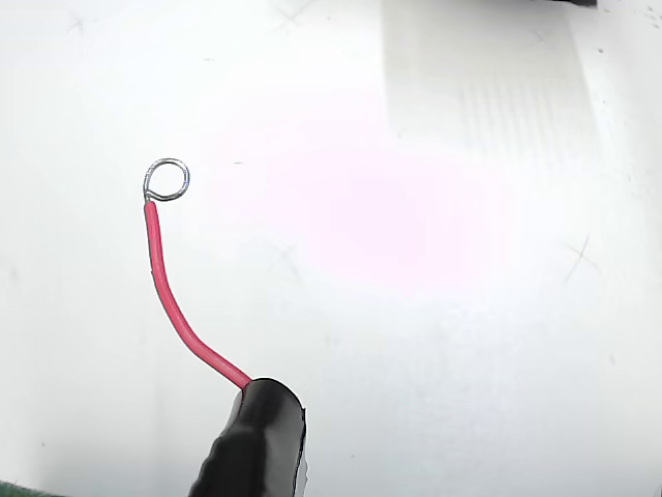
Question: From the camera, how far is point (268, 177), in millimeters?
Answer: 179 mm

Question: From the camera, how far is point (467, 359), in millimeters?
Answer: 162 mm

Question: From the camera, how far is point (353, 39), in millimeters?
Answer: 199 mm

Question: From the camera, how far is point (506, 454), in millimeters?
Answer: 153 mm

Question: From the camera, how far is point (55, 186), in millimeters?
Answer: 176 mm

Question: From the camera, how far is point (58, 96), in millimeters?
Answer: 188 mm

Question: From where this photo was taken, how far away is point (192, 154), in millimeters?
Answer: 181 mm

